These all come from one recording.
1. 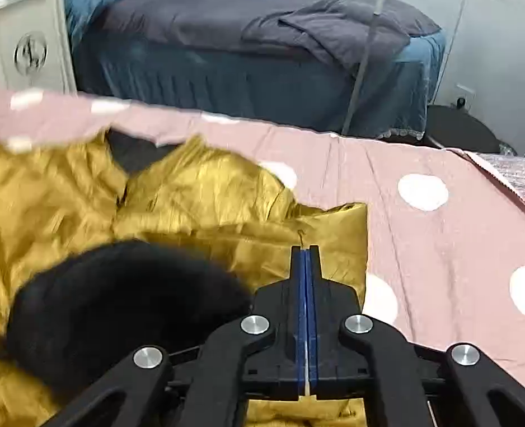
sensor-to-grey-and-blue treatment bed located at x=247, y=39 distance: 0.838 m
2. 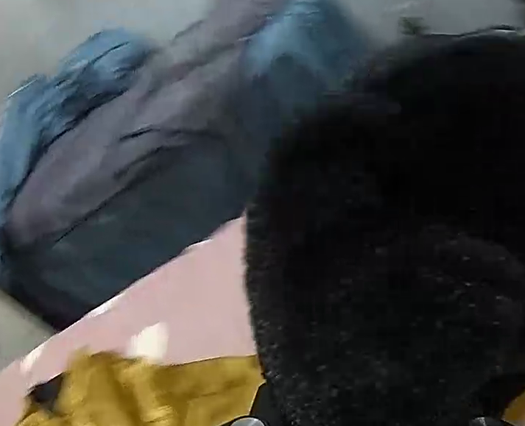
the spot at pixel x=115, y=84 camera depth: 1.462 m
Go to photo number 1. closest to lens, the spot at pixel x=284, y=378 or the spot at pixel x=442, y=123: The spot at pixel x=284, y=378
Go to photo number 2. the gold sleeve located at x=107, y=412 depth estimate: 0.439 m
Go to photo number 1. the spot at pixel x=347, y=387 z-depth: 0.070 m
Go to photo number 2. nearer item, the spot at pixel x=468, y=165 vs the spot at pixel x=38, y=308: The spot at pixel x=468, y=165
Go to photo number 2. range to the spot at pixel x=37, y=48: 1.844 m
